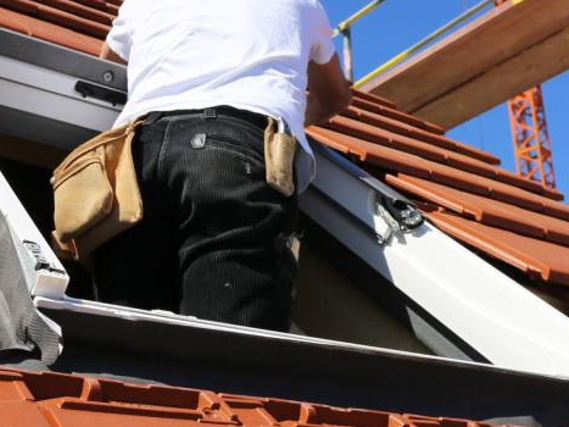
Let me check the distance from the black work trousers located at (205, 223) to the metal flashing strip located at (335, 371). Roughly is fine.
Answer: 57 cm.
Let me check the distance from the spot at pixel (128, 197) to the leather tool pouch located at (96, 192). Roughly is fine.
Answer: 7 cm.
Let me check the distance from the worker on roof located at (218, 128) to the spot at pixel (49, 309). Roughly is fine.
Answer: 87 cm.
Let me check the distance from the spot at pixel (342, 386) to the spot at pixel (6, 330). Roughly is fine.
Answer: 59 cm.
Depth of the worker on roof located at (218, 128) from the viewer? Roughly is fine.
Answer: 263 cm.
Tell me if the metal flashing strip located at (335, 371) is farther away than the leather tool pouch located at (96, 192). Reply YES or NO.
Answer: NO.
